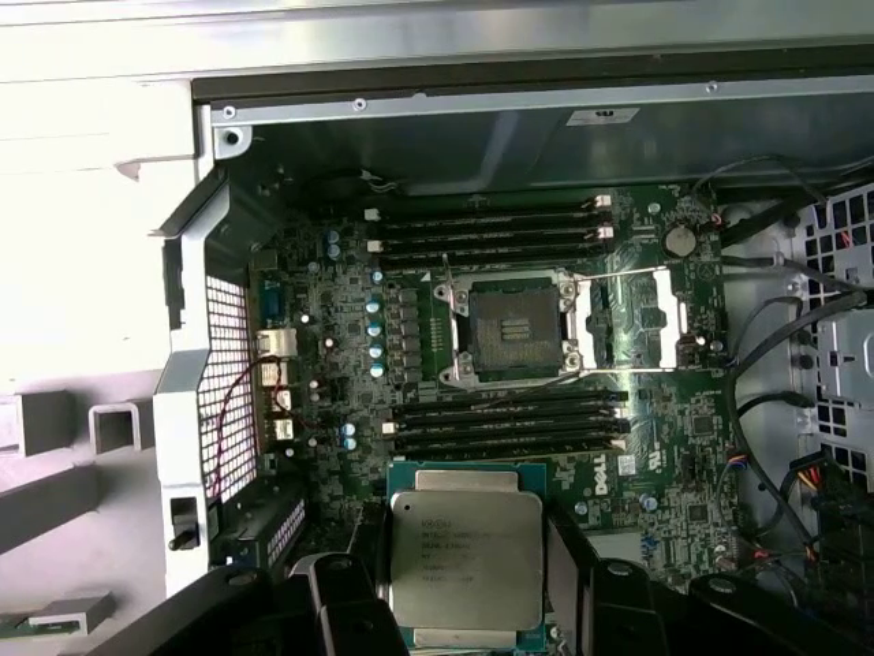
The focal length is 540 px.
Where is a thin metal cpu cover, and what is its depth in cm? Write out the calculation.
Position in the image: (469, 539)
Endpoints: (465, 629), (469, 471)
Size in the image = √((469 − 465)² + (629 − 471)²) = 158 px
True size ≈ 4.2 cm
Depth = focal length × true size ÷ size in the image = 540 × 4.2 ÷ 158 = 14.4 cm
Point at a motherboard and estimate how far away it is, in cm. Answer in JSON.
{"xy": [529, 327], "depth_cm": 35.3}
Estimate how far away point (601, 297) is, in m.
0.36
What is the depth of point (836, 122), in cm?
26.0
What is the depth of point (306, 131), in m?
0.24
